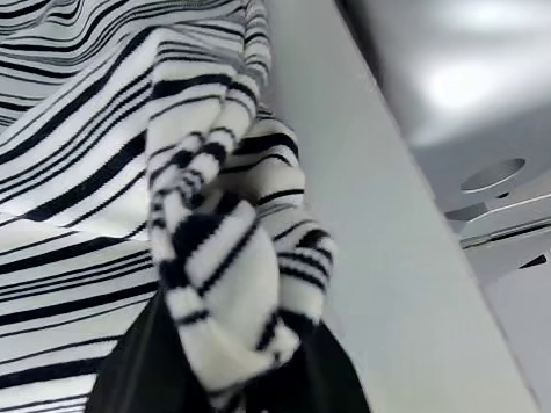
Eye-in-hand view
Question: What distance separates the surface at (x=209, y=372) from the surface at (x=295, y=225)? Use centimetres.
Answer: 3.6

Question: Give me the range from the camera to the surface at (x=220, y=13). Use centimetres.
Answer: 12.3

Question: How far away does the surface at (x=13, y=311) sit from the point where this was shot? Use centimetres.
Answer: 9.5

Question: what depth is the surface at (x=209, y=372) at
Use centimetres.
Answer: 5.7

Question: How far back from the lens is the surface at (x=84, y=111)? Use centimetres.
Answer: 10.1

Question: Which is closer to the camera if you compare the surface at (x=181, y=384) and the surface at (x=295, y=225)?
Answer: surface at (x=181, y=384)

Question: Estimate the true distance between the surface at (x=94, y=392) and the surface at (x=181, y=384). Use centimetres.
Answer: 1.6

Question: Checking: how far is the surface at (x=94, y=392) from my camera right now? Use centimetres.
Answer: 5.5

